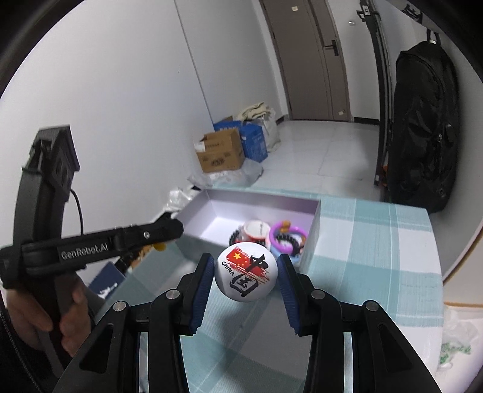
If the brown corrugated cardboard carton at x=220, y=150 were pushed to the round white badge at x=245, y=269, would it move closer to the viewer or farther from the viewer?
Closer

Is the gripper opening of 50cm too narrow to fit around the brown corrugated cardboard carton at x=220, y=150?
No

On screen, is the brown corrugated cardboard carton at x=220, y=150 positioned down or up compared with the round white badge?
Up

